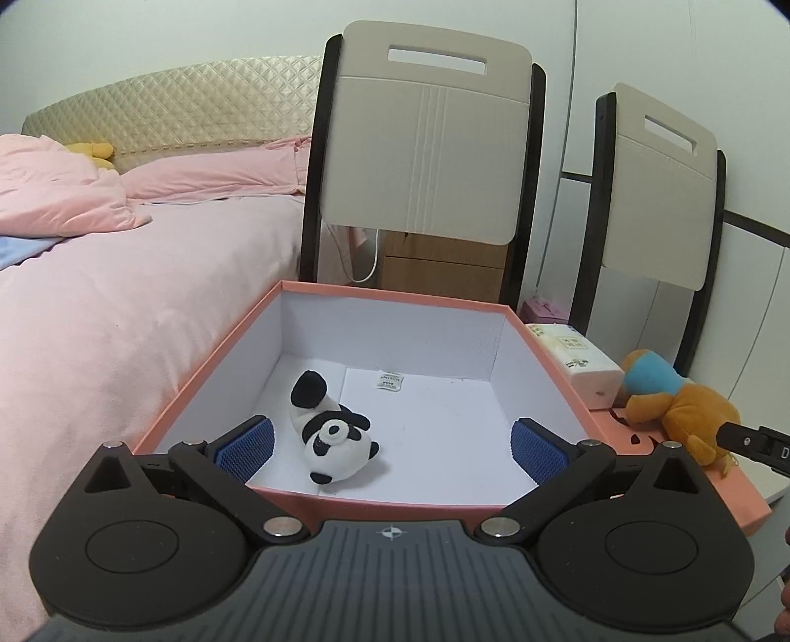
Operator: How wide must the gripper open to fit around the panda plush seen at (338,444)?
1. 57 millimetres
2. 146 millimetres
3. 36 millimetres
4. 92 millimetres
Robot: 1
